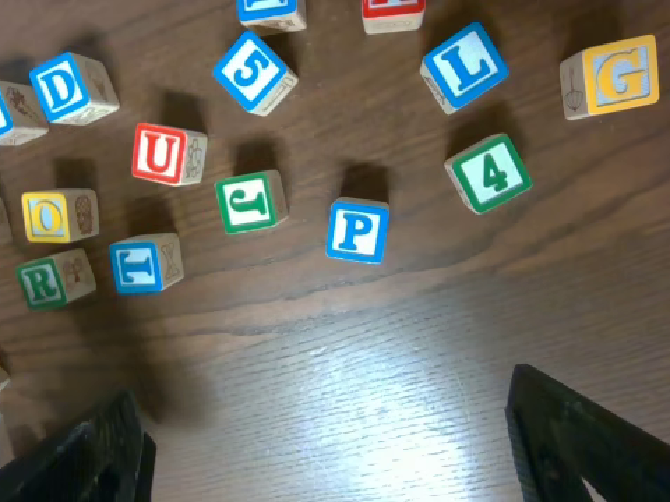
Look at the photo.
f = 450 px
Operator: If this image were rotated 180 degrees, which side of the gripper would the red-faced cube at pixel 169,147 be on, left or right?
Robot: right
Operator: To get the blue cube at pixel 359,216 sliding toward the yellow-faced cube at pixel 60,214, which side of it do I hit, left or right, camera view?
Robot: right
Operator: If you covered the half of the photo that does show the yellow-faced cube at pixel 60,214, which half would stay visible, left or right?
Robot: right
